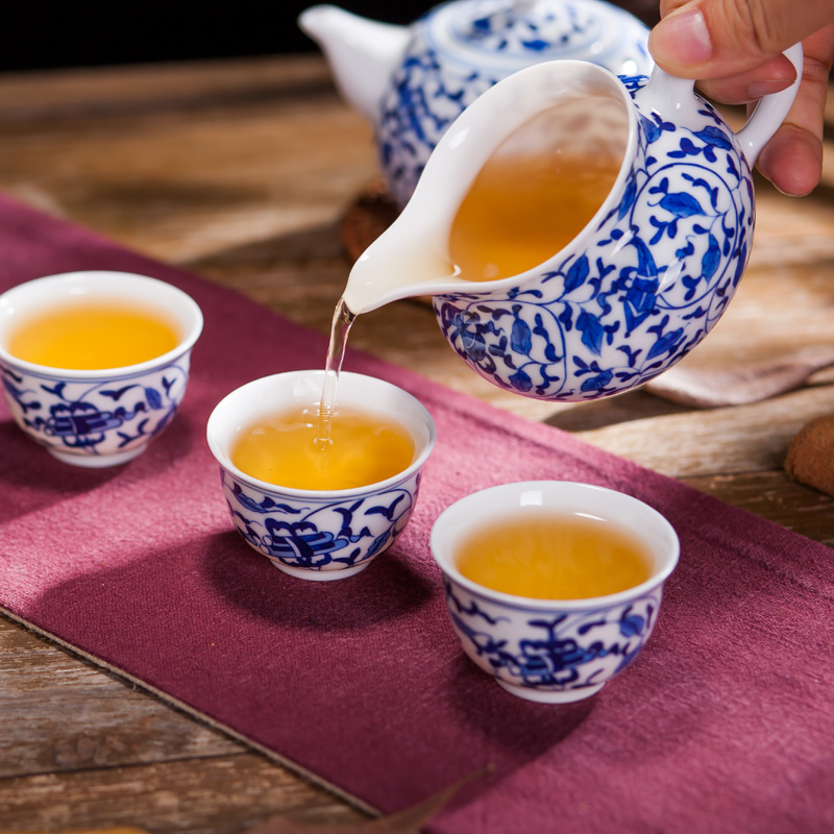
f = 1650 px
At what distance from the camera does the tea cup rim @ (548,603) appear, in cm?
It's 40.5 centimetres away.
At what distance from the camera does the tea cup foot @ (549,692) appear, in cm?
It's 43.2 centimetres away.
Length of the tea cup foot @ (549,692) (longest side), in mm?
Probably 25 millimetres.
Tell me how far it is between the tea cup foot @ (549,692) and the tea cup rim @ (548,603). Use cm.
Estimated: 3.8 centimetres.
